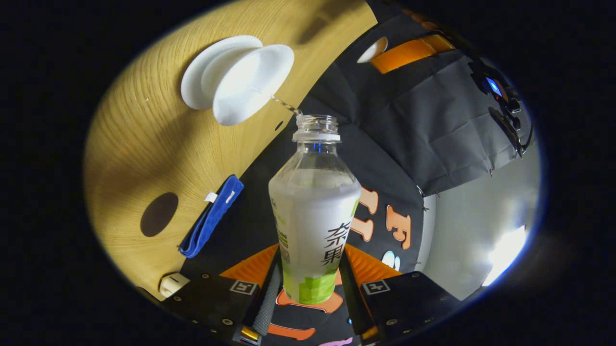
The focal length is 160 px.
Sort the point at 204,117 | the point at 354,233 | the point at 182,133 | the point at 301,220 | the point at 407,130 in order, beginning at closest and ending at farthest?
the point at 301,220, the point at 182,133, the point at 204,117, the point at 354,233, the point at 407,130

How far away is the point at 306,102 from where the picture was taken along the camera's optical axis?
82.5 centimetres

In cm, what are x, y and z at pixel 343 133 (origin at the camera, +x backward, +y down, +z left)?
(-90.0, -30.2, -20.9)

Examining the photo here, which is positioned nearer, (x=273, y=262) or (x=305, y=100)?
(x=273, y=262)

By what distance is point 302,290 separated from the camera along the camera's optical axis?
10.3 cm

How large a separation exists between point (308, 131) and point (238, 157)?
0.396 metres

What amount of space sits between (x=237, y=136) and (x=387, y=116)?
0.834 meters

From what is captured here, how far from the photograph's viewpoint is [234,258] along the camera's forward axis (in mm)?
428

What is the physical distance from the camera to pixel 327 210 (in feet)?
0.246

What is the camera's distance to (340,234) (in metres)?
0.086

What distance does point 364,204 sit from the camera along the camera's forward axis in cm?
79.3

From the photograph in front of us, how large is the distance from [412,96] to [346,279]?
928mm

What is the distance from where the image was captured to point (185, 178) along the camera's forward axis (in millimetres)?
189

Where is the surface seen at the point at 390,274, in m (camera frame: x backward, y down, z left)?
(-0.072, 0.072, -0.053)

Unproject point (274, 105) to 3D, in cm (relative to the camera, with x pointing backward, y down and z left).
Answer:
(-37.7, -22.3, 9.7)

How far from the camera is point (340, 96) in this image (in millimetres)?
748

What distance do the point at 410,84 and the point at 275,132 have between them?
759 mm

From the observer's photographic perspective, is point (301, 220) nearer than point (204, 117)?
Yes

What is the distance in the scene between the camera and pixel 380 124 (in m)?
0.838

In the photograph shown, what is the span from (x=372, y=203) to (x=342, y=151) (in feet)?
1.245

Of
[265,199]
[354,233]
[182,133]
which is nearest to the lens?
[182,133]

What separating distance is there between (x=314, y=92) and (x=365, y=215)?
83.1cm

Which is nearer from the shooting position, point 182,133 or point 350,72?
point 182,133
